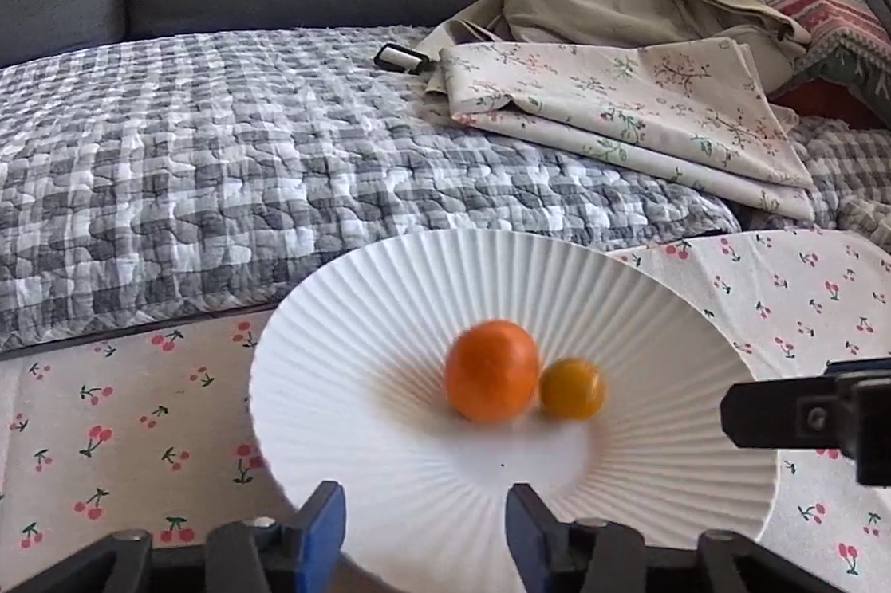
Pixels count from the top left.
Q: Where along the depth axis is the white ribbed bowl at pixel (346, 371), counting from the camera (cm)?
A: 24.6 cm or so.
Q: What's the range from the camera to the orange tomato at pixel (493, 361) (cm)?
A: That's 23.9 cm.
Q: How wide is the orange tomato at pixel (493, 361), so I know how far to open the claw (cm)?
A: About 4.0 cm, judging by the image.
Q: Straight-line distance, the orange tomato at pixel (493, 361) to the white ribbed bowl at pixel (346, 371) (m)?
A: Roughly 0.061 m.
